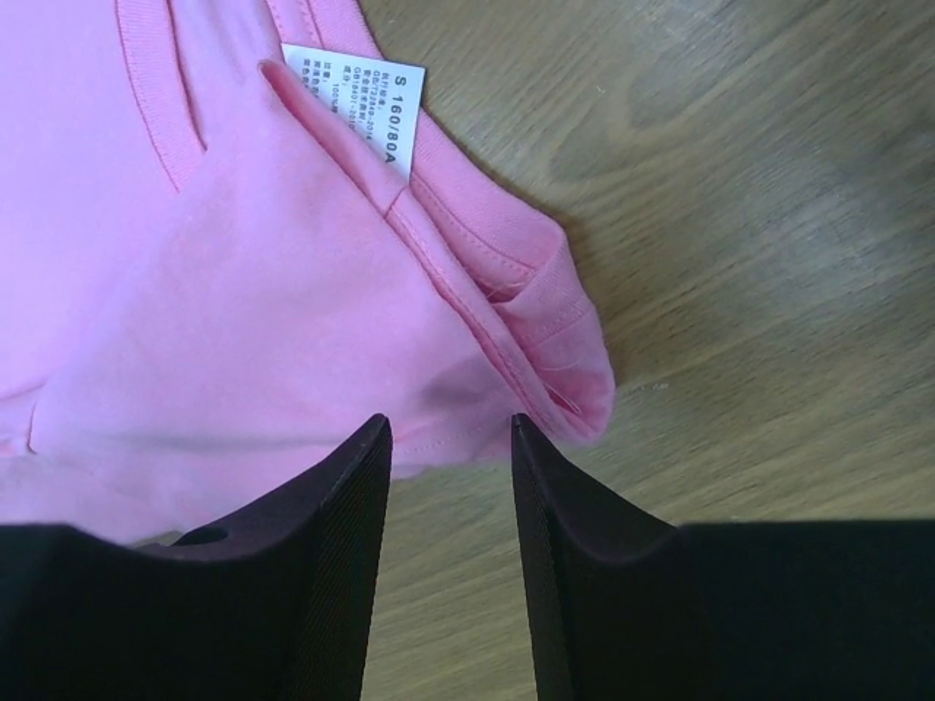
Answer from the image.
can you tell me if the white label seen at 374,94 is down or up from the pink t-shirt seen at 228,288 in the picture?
Up.
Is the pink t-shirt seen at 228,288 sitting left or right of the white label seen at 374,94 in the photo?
Left.
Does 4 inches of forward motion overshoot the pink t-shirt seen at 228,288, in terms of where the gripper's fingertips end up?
Yes.
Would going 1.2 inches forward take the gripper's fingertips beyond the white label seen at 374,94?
No.
